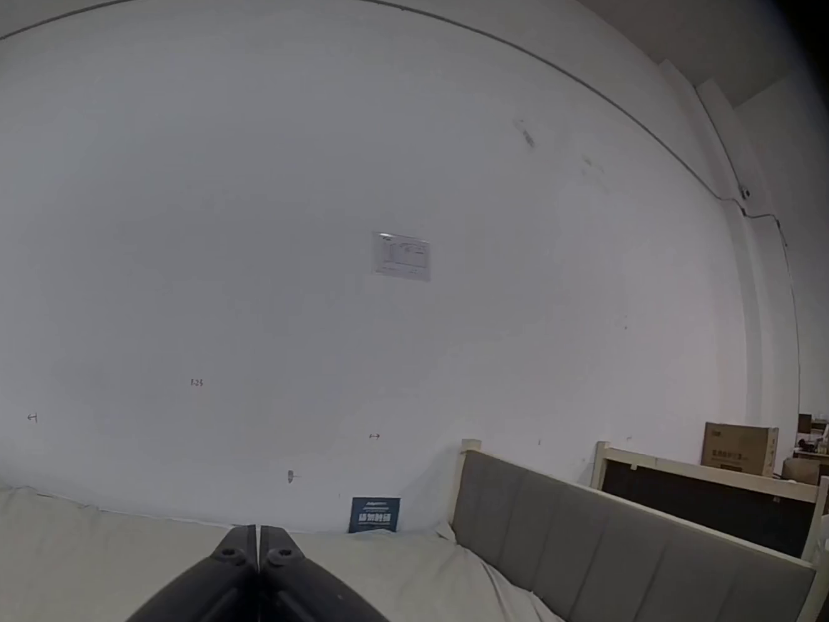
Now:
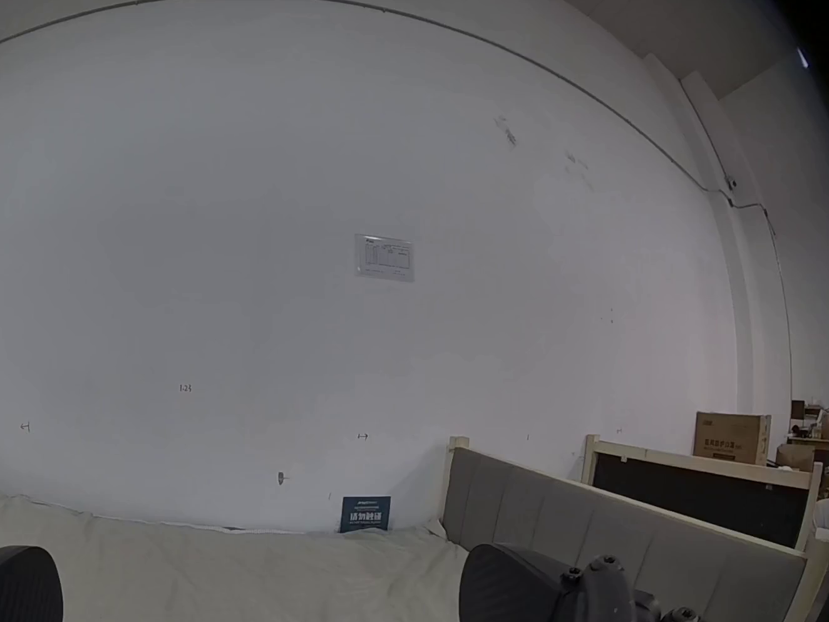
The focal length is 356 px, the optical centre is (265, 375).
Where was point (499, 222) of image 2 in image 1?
[515, 224]
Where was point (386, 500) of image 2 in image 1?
[395, 502]
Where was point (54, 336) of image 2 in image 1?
[65, 327]
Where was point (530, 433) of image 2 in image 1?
[541, 438]
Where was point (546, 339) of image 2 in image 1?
[559, 343]
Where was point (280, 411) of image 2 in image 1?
[292, 408]
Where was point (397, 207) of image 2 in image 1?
[414, 206]
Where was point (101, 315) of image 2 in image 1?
[113, 307]
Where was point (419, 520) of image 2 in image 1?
[428, 523]
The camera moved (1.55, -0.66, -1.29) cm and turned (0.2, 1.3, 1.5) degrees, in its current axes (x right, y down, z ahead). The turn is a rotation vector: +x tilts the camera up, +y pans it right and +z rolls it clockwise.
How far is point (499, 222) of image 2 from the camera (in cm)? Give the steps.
Same point in image 1: (515, 224)
Lens distortion: too large to triangulate
Estimated depth ≈ 121.0 cm
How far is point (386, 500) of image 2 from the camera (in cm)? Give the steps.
Same point in image 1: (395, 502)
Lens distortion: too large to triangulate
Estimated depth ≈ 117.5 cm
